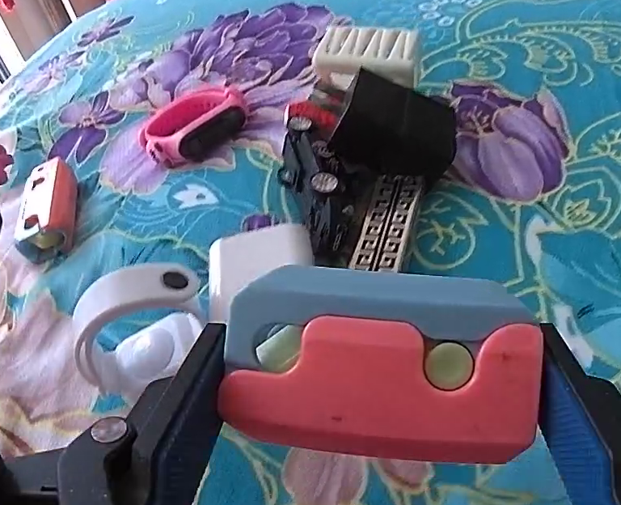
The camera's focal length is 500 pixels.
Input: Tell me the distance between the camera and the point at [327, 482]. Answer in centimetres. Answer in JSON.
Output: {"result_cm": 15}
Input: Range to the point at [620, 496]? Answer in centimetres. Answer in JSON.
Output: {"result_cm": 6}
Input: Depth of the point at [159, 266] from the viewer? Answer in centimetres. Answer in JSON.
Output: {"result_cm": 18}
